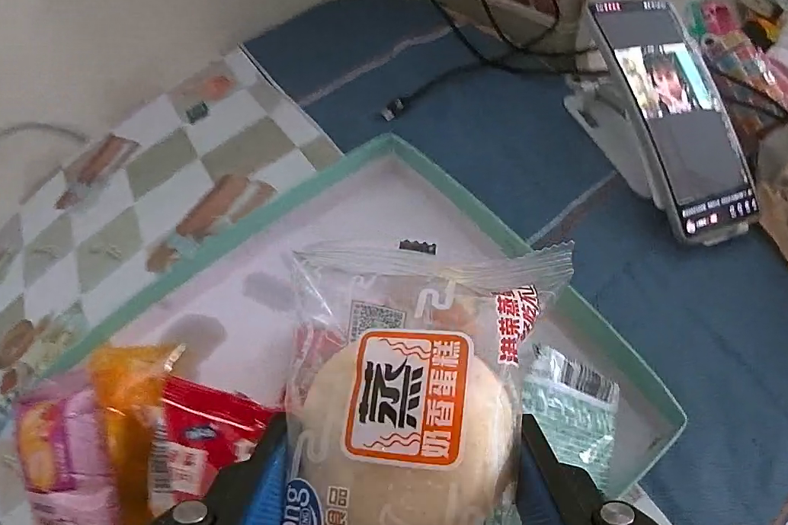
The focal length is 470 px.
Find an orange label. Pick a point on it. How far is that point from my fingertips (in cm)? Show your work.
Where the fingertips would meet: at (401, 428), depth ≈ 12.9 cm
Orange label: at (408, 440), depth ≈ 9.8 cm
Forward = object depth - fingertip depth = 9.8 - 12.9 = -3.1 cm
Right of the fingertips ≈ 0.1 cm
Down from the fingertips ≈ -0.6 cm
Distance = sqrt(forward^2 + right^2 + down^2) = sqrt((-3.1)^2 + 0.1^2 + (-0.6)^2) = 3.2 cm
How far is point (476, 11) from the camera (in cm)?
40.1
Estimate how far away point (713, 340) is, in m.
0.212
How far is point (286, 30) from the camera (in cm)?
43.6
